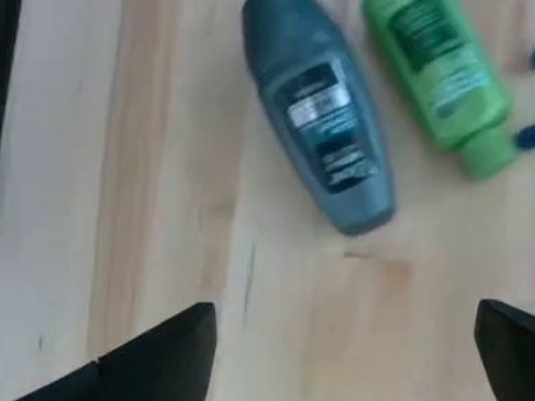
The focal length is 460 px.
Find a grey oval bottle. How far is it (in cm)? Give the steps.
Position in the image: (319, 113)
Opposite edges: (274, 129), (367, 91)
Apparent size = √((367 - 274)² + (129 - 91)²) = 100 px
Real size ≈ 4.2 cm
Distance = focal length × real size / apparent size = 460 × 4.2 / 100 = 19.3 cm
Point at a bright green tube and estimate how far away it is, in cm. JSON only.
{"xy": [440, 70], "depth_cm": 19.2}
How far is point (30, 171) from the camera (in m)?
0.248
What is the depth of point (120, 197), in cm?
23.9
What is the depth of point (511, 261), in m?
0.207
